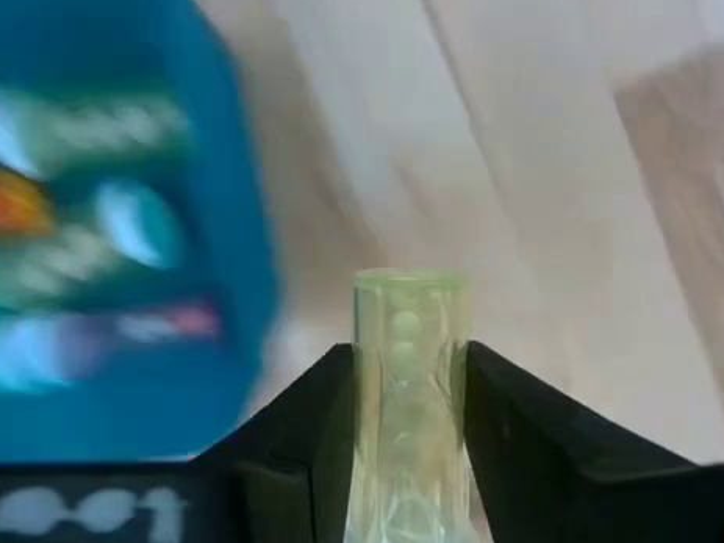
<question>Tell me the distance from the camera to the surface at 443,61. Report lengths in meters. Tell me briefly.</question>
<answer>Approximately 0.161 m.</answer>
<question>Work out how far the yellow-green bottle at 410,401 is from the camera's viewpoint. Report lengths in meters. Tell me briefly.</question>
<answer>Maybe 0.102 m.</answer>
<question>The surface at 610,360 is how far from the yellow-green bottle at 410,401 (meters)? Tell me briefly.</question>
<answer>My estimate is 0.102 m.</answer>
<question>From the camera's point of view, is the surface at 513,470 or the surface at 272,191 farther away? Tell me briefly.</question>
<answer>That would be the surface at 272,191.</answer>
<question>Which one's further back, the surface at 610,360 or the surface at 424,437? Tell me briefly.</question>
<answer>The surface at 610,360 is the farther one.</answer>
<question>Is it more than 0.4 m from the camera to the surface at 154,309?</question>
<answer>No.</answer>
<question>How much is the distance from the surface at 28,305 to the surface at 272,191 (meters)? Tell me briefly.</question>
<answer>Just about 0.089 m.</answer>
